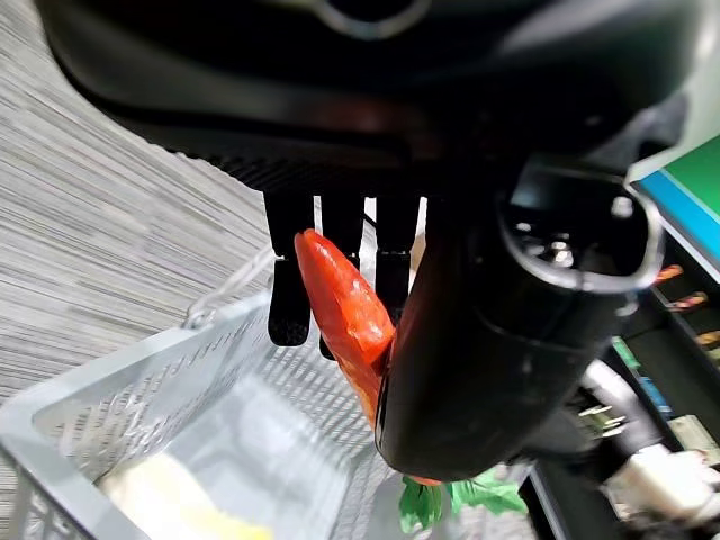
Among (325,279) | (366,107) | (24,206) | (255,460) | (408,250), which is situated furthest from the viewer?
(24,206)

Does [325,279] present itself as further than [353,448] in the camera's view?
No

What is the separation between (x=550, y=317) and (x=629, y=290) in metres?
0.012

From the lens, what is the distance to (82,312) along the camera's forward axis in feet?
2.327

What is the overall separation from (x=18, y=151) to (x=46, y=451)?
968 mm

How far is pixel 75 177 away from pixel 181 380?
2.856 ft

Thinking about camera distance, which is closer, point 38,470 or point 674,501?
point 38,470

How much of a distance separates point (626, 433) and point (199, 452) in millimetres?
408

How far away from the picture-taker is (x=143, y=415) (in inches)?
10.30

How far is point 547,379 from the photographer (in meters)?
0.062

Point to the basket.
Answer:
(136, 394)

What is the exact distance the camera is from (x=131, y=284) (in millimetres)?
827

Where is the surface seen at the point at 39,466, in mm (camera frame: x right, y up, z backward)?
(-154, -83, -154)

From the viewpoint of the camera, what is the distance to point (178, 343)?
25.5 centimetres

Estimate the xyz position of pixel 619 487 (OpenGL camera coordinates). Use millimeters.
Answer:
(186, -156, -262)

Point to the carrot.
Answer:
(347, 318)

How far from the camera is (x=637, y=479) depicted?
0.818ft

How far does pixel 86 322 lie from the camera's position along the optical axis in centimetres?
70.6

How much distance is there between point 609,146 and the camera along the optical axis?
52 mm
